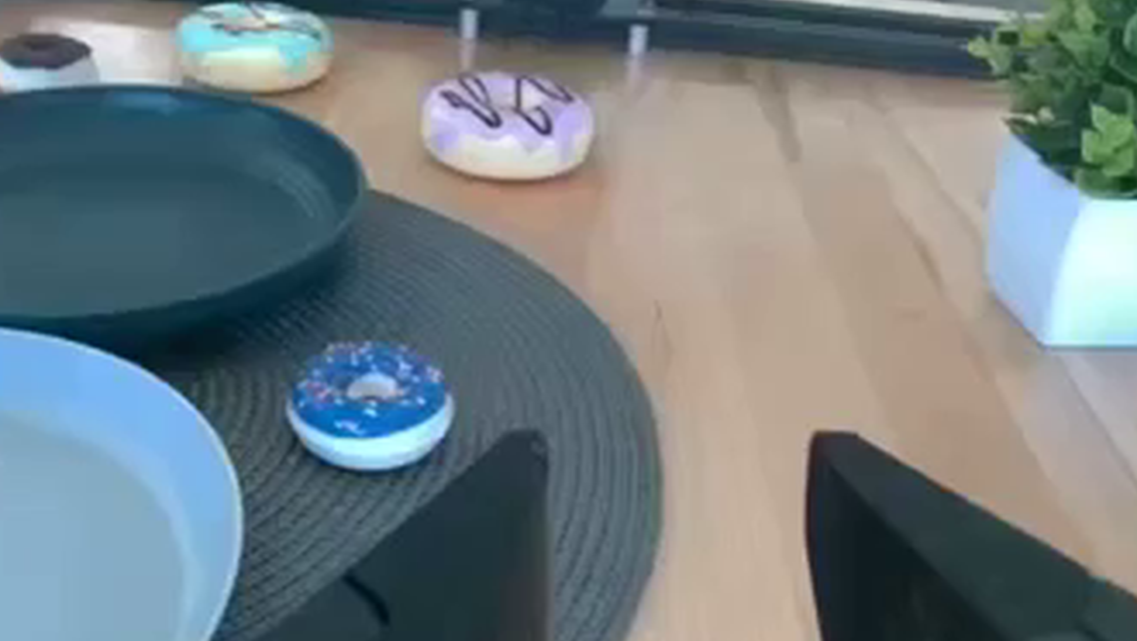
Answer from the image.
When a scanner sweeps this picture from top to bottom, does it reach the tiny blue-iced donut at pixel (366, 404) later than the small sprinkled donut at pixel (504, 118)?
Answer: Yes.
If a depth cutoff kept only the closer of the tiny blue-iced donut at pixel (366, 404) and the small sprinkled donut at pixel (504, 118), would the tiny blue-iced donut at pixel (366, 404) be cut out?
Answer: No.
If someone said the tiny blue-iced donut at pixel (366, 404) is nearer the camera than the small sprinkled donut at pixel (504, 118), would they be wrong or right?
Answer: Right.
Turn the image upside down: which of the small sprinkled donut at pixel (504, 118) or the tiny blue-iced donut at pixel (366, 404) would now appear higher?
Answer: The tiny blue-iced donut.
